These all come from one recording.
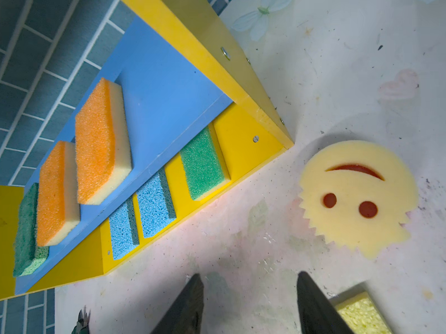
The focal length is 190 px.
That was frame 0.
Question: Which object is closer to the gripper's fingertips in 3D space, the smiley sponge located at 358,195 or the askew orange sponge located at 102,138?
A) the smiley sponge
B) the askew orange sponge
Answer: A)

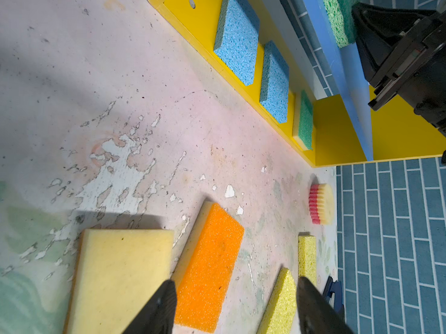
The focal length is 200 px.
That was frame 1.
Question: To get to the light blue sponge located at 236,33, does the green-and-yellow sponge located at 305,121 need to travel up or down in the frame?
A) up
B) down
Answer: A)

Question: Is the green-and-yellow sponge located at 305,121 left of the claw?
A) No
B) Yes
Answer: A)

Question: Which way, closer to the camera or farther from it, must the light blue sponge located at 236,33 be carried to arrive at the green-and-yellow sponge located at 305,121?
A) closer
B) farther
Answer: B)

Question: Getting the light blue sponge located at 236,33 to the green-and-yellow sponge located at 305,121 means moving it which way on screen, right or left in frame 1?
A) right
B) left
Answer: A)

